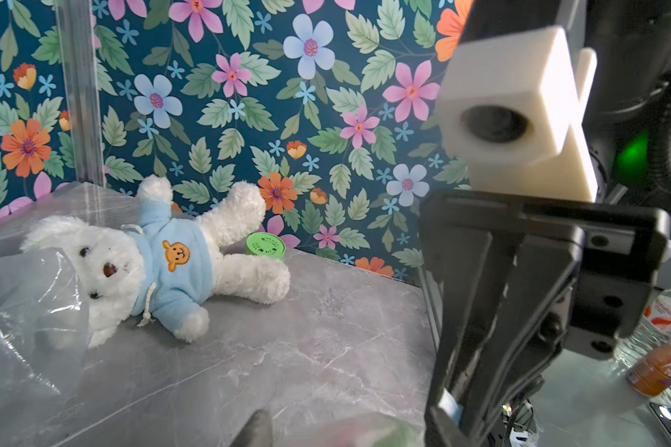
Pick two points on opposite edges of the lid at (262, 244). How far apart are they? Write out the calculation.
Actual span: about 6.6 cm
Edges: (246, 242), (285, 247)
Apparent span = sqrt((285 - 246)^2 + (247 - 242)^2) = 39 px
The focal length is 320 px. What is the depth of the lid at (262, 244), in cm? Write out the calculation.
Distance from the camera = focal length * actual span / apparent span = 320 * 6.6 / 39 = 54.2 cm
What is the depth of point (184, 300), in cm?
42.3
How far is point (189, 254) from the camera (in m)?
0.438
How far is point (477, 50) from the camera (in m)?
0.089
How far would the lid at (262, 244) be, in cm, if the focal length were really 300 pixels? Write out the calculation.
Distance from the camera = focal length * actual span / apparent span = 300 * 6.6 / 39 = 50.8 cm
